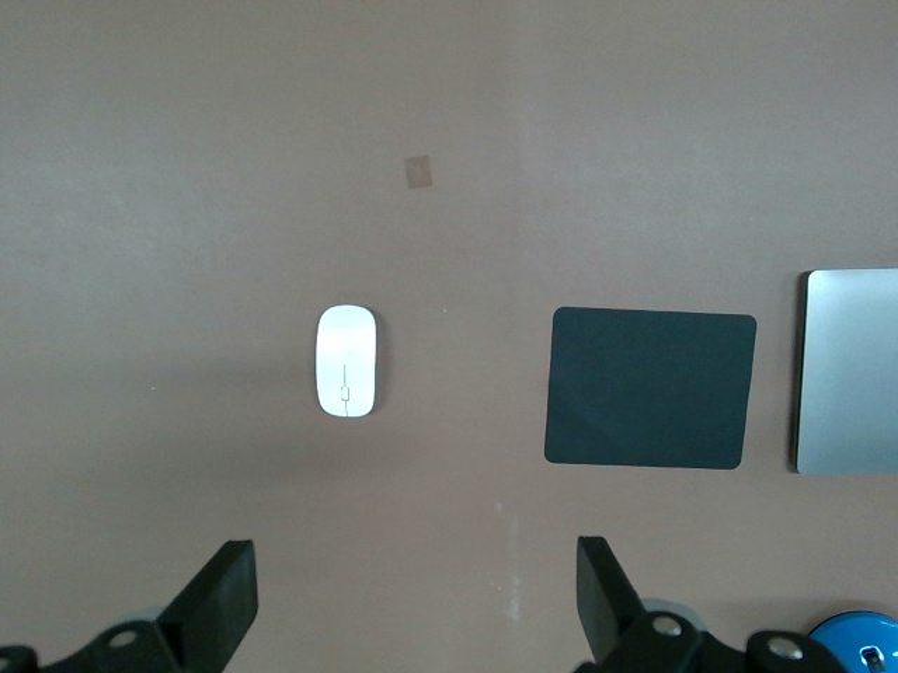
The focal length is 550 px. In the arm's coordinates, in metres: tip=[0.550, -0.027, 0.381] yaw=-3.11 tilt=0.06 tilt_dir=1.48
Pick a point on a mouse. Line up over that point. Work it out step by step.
Mouse: pixel (347, 328)
Spot straight below the gripper: (445, 349)
Error right in the picture ≈ -0.095 m
Error up in the picture ≈ 0.024 m
Picture right, in the arm's axes = (cos(yaw), sin(yaw)) = (cos(-3.11), sin(-3.11)) = (-1.000, -0.032)
Picture up, in the arm's axes = (-sin(yaw), cos(yaw)) = (0.032, -1.000)
Move = error right × picture right + error up × picture up = -0.095 × (-1.000, -0.032) + 0.024 × (0.032, -1.000) = (0.096, -0.021) m
Target = tip + move = (0.550, -0.027) + (0.096, -0.021) = (0.646, -0.048) m
Distance to move = √(0.096² + (-0.021)²) = 0.098 m
Lined up to begin with (within 0.02 m)? 0.098 ≥ 0.02, so no
